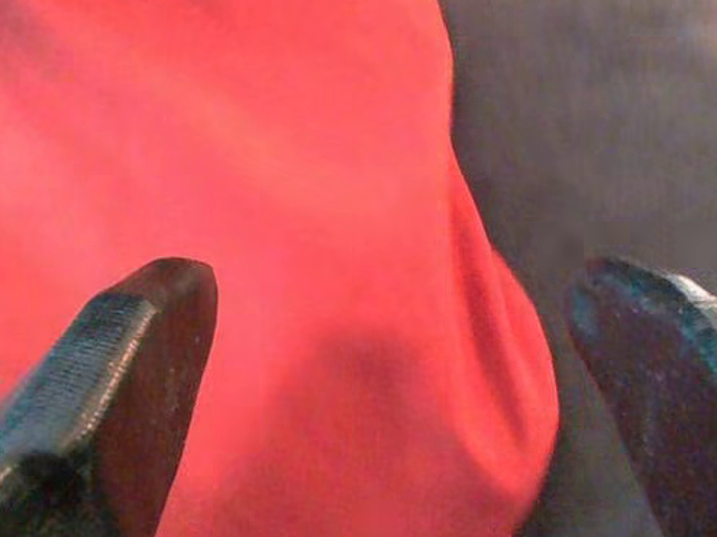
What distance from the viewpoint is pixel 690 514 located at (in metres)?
0.073

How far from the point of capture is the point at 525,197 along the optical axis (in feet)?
0.899

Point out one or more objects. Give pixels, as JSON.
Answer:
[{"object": "red pillow", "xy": [251, 188]}]

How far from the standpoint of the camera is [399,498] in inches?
7.37

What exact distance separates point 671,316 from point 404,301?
0.132 meters

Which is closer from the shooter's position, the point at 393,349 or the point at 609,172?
the point at 393,349

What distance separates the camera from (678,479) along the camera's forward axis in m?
0.074

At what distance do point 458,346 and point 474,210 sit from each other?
0.079 m

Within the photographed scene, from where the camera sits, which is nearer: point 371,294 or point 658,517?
point 658,517

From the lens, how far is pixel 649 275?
0.275 ft

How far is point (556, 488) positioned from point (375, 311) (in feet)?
0.293

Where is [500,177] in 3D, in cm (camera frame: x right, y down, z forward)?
(6.9, -4.4, 28.4)

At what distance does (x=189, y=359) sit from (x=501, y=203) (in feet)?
0.705

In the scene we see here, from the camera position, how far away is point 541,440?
0.194 metres

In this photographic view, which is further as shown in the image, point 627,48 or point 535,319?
point 627,48

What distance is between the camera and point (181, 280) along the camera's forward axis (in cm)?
8.8

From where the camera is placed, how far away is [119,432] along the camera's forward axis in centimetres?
6.5

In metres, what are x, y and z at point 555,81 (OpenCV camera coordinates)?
(0.101, -0.096, 0.299)
